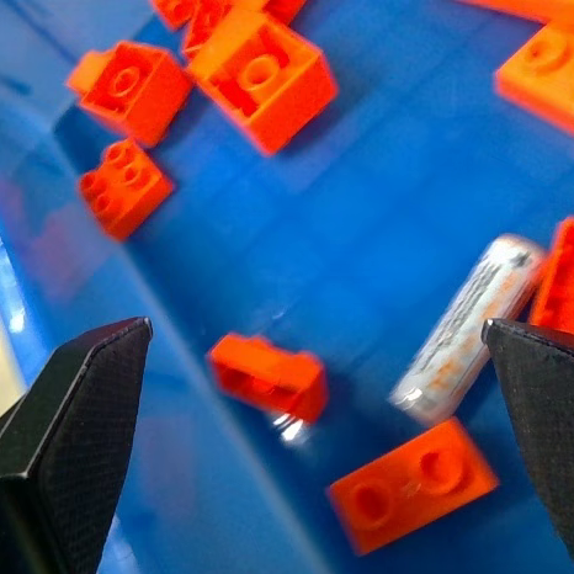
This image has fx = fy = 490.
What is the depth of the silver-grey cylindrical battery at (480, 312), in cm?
11.8
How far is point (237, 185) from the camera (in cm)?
17.5
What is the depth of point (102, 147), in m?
0.210
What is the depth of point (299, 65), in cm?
15.7
